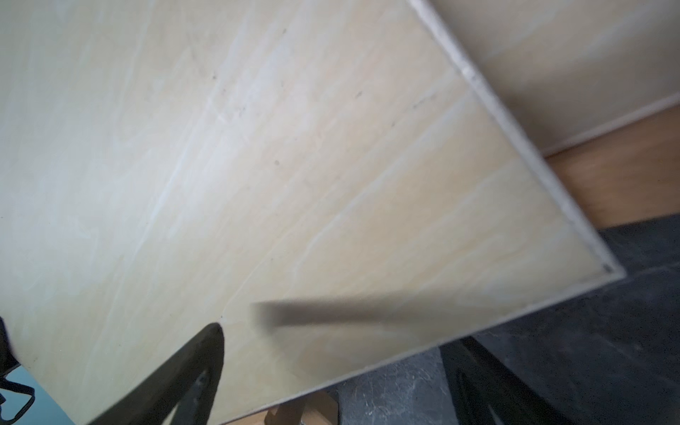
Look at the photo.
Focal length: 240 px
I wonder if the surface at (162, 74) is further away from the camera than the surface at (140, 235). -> No.
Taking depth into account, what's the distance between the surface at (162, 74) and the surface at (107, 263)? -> 0.114m.
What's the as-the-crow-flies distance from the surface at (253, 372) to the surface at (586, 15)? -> 0.164m.
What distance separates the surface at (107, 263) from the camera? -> 0.141m.
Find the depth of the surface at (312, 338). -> 0.100m.
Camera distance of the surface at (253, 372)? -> 0.118m.
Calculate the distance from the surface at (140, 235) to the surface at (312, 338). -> 0.101m.
